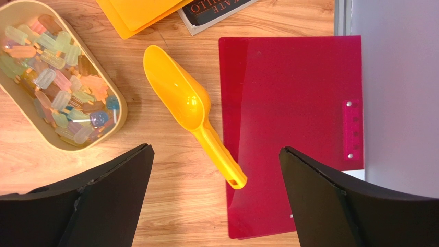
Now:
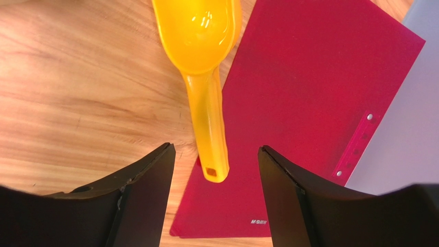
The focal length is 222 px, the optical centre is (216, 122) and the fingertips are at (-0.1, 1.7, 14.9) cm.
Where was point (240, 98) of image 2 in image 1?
[236, 131]
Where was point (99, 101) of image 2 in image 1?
[159, 162]
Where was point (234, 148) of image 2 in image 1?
[246, 164]
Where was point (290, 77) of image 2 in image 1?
[265, 105]
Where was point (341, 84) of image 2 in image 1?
[307, 93]
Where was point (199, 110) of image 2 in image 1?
[205, 147]
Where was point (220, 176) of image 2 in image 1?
[240, 183]
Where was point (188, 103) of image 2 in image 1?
[202, 146]
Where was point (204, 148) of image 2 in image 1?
[221, 168]
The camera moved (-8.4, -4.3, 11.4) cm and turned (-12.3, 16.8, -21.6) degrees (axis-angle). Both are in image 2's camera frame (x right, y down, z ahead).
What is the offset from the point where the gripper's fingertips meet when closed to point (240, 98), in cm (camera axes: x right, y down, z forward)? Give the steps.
Same point in image 1: (236, 131)
Lens distortion: small
Without the rotation = (236, 131) rotated by (12.3, -16.8, 21.6) degrees = (176, 78)
Parallax in x = 176 - 240 = -64 px
Pixels from centre = 176 - 216 = -40 px
Depth = (focal length * move right - pixels from centre * move ahead) / parallax = (222 * (-8.4) - (-40) * 11.4) / (-64) = (-1864.8 - (-456)) / (-64) = -1408.8 / (-64) = 22.0 cm
Right of the camera = (x - centre x) * depth / focal length = (240 - 216) * 22.0 / 222 = 2.4 cm
Down from the camera = (y - centre y) * depth / focal length = (98 - 122) * 22.0 / 222 = -2.4 cm
From the fingertips = (right, down, depth) - fingertips = (2.4, -2.4, 22.0) - (-0.1, 1.7, 14.9) = (2.5, -4.1, 7.1) cm
Is that point where the fingertips would close? no
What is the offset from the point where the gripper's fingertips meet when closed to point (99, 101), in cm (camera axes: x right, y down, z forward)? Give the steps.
Same point in image 1: (159, 162)
Lens distortion: small
Without the rotation = (159, 162) rotated by (12.3, -16.8, 21.6) degrees = (80, 77)
Parallax in y = 77 - 101 = -24 px
Pixels from centre = 77 - 122 = -45 px
Depth = (focal length * move down - pixels from centre * move ahead) / parallax = (222 * (-4.3) - (-45) * 11.4) / (-24) = (-954.6 - (-513)) / (-24) = -441.6 / (-24) = 18.4 cm
Right of the camera = (x - centre x) * depth / focal length = (99 - 216) * 18.4 / 222 = -9.7 cm
Down from the camera = (y - centre y) * depth / focal length = (101 - 122) * 18.4 / 222 = -1.7 cm
From the fingertips = (right, down, depth) - fingertips = (-9.7, -1.7, 18.4) - (-0.1, 1.7, 14.9) = (-9.6, -3.4, 3.5) cm
Is that point where the fingertips would close? no
